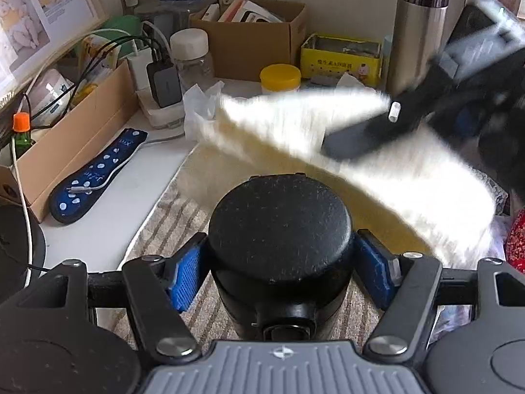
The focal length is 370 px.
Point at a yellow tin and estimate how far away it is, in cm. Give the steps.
Position in the image: (341, 60)
Edges: (300, 54), (381, 64)
Size in pixels = sqrt((381 - 300)**2 + (64 - 54)**2) = 82 px
Actual size ~ 13.8 cm
Distance from the camera = focal length * actual size / size in pixels = 370 * 13.8 / 82 = 62.3 cm
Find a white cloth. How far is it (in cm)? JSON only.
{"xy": [302, 126], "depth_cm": 17.2}
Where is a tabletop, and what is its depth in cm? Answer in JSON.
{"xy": [115, 212], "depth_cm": 41.6}
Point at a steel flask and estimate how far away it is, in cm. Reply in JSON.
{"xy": [420, 27], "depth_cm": 49.4}
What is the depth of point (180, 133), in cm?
52.8
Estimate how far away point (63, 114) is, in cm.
45.1
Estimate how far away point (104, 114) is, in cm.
50.0
